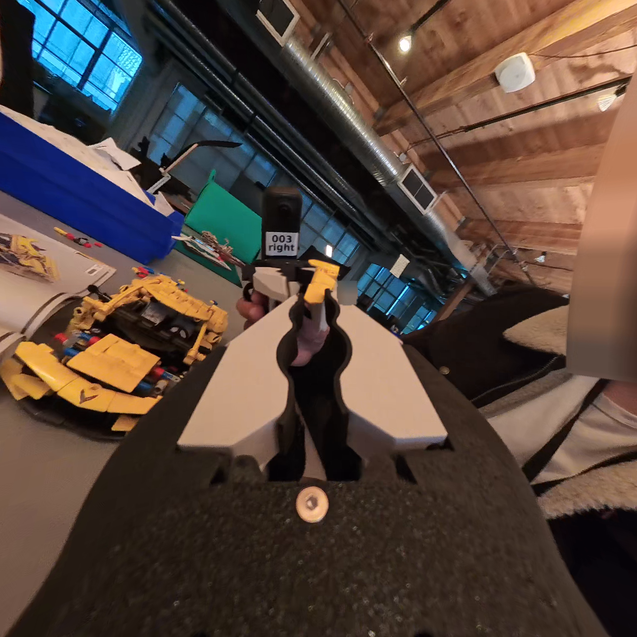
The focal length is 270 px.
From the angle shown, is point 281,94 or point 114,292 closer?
point 114,292

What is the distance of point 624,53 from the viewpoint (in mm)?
1867

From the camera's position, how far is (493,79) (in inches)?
89.17

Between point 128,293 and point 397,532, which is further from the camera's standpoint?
point 128,293

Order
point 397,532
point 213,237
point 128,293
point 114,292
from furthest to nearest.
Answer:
point 213,237 → point 114,292 → point 128,293 → point 397,532

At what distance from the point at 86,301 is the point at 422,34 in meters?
3.93

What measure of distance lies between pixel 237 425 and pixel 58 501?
0.15 m

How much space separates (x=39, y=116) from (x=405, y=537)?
6331mm

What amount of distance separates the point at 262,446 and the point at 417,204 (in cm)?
443.2

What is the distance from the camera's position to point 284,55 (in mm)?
2923

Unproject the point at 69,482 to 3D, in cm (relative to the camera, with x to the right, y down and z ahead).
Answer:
(-13.8, 9.1, 14.8)

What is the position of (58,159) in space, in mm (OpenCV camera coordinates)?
(-395, -241, 405)

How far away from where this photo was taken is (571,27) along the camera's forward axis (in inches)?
69.17

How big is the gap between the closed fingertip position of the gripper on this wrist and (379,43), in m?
4.25

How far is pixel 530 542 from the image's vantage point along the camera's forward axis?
0.05 m

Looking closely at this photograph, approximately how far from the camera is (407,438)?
0.214 ft

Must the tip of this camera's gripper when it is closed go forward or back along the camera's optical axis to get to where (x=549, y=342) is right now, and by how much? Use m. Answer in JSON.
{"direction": "forward", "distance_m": 0.148}

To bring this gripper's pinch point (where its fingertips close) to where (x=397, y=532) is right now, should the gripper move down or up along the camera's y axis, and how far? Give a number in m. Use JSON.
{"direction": "down", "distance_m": 0.051}

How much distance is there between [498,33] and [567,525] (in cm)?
360.5

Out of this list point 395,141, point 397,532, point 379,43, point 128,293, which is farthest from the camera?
point 395,141

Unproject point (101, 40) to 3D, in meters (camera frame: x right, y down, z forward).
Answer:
(-3.747, -4.794, 4.611)

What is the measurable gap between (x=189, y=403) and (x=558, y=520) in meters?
0.34

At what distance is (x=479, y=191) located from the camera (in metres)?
4.08

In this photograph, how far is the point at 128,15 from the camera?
4159 mm

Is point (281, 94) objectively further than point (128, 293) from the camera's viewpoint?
Yes

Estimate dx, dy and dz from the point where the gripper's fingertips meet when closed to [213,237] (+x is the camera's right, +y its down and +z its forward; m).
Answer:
(-0.517, -0.385, 1.163)

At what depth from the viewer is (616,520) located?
21.9 cm
